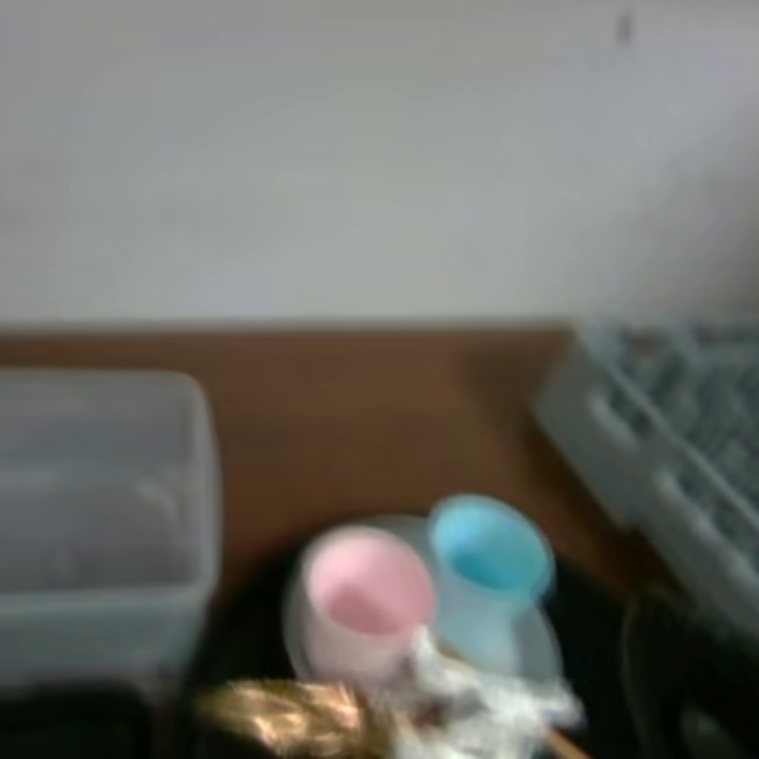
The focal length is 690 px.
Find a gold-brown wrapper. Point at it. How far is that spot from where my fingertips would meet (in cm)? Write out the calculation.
Where the fingertips would meet: at (288, 623), depth ≈ 9.5 cm
Gold-brown wrapper: at (315, 719), depth ≈ 39.6 cm
Ahead = object depth - fingertip depth = 39.6 - 9.5 = 30.1 cm
Right of the fingertips ≈ 1.3 cm
Down from the fingertips ≈ 16.3 cm
Total distance = √(ahead² + right² + down²) = √(30.1² + 1.3² + 16.3²) = 34.3 cm
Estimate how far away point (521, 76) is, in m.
0.643
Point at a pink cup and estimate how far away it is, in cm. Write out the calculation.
Position in the image: (365, 572)
Opposite edges: (368, 528), (368, 682)
Apparent size = 682 - 528 = 154 px
True size ≈ 9.1 cm
Distance from the camera = focal length × true size / apparent size = 690 × 9.1 / 154 = 40.8 cm
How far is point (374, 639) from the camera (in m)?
0.382
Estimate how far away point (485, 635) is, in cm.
46.7
